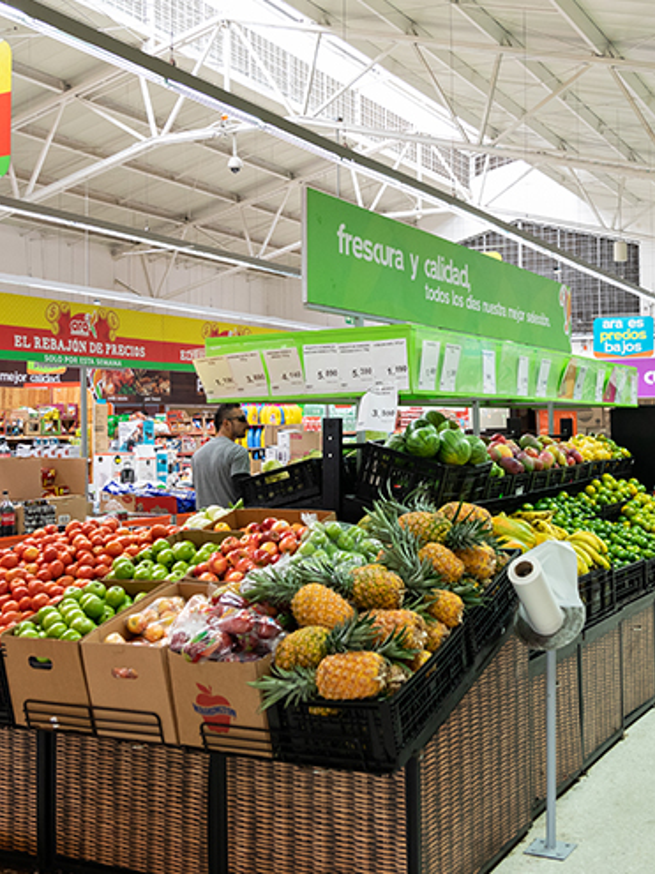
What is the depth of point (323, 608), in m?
2.688
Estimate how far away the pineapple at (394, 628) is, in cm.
262.1
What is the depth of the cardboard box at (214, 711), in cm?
261.9
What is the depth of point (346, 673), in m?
2.441
